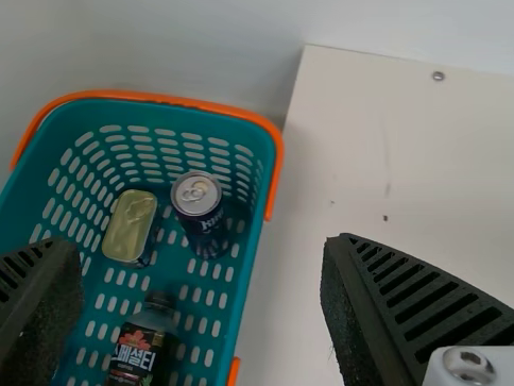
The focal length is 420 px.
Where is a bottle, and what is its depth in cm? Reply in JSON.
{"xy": [136, 380], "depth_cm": 45.5}
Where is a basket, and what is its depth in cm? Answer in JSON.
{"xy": [93, 146], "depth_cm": 52.6}
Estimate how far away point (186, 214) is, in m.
0.442
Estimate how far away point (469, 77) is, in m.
0.506
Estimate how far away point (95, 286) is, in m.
0.572
